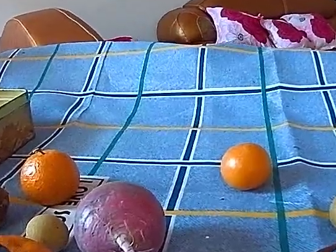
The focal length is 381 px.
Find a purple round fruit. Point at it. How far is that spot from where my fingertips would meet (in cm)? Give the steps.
Where the fingertips would meet: pixel (173, 241), depth ≈ 12.9 cm
Purple round fruit: pixel (119, 224), depth ≈ 19.3 cm
Ahead = object depth - fingertip depth = 19.3 - 12.9 = 6.4 cm
Right of the fingertips ≈ -2.8 cm
Down from the fingertips ≈ 0.9 cm
Distance = √(ahead² + right² + down²) = √(6.4² + (-2.8)² + 0.9²) = 7.0 cm
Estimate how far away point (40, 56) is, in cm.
56.3
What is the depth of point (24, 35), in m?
1.477
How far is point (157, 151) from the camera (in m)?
0.361
